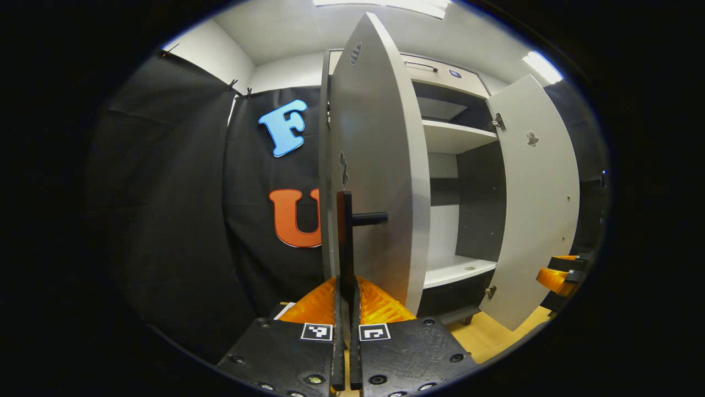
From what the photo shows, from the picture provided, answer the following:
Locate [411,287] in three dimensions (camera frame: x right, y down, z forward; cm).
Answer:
(4.7, 7.8, 11.9)

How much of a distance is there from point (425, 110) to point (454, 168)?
27.8cm

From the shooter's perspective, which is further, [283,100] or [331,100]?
[283,100]

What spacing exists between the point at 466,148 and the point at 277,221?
0.785 metres

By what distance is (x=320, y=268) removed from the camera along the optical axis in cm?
69.9

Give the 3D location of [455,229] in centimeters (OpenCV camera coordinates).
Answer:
(41.3, 12.7, 60.3)

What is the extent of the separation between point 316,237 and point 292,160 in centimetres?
38.8

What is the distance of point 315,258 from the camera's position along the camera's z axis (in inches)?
27.50

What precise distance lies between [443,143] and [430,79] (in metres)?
0.215

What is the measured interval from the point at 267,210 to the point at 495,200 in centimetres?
83.9

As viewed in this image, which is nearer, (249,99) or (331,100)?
(331,100)

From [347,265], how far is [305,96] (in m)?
0.923

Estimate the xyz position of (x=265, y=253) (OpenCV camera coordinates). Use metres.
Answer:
(-0.374, 0.258, 0.675)

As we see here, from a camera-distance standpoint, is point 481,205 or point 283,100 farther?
point 283,100

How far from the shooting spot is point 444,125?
1.035 feet

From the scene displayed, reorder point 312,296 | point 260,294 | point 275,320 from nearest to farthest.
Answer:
1. point 275,320
2. point 312,296
3. point 260,294

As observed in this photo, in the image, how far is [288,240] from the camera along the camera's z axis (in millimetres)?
691

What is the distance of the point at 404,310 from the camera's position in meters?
0.086

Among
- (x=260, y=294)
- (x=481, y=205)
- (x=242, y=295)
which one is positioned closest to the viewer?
(x=481, y=205)

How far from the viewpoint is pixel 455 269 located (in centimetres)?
42.1

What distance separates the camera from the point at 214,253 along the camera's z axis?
513 mm

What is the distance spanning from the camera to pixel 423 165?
11.7 centimetres

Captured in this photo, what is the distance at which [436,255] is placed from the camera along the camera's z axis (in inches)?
23.58
